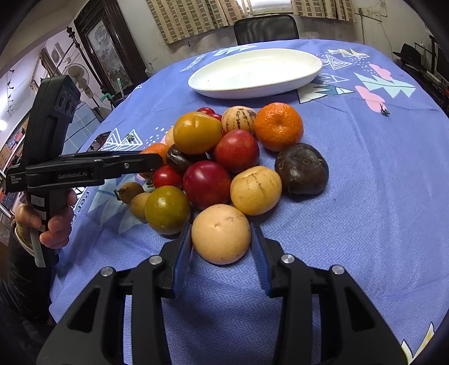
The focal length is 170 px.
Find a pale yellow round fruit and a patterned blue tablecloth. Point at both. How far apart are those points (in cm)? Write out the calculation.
Pale yellow round fruit: at (220, 233), depth ≈ 10.2 cm
Patterned blue tablecloth: at (364, 196), depth ≈ 10.6 cm
Difference in the image plane ≈ 12.0 cm
Depth difference = 10.6 - 10.2 = 0.4 cm
Straight-line distance = √(difference in the image plane² + depth difference²) = √(12.0² + 0.4²) = 12.0 cm
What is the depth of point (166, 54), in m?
1.22
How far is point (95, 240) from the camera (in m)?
0.17
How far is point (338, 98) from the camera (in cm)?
18.5
